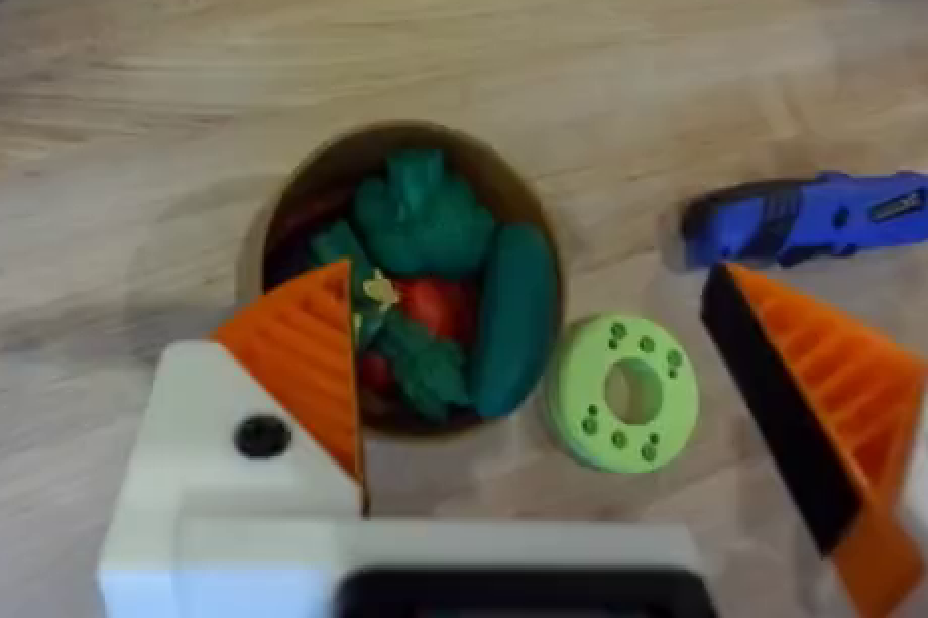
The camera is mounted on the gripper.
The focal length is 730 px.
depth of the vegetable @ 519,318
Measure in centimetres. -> approximately 30.8 cm
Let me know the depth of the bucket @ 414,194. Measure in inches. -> approximately 12.6 in
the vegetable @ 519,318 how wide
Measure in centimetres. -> approximately 3.4 cm
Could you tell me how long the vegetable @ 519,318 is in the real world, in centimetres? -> approximately 8.7 cm
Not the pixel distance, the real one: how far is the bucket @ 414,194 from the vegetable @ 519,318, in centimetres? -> approximately 6.9 cm
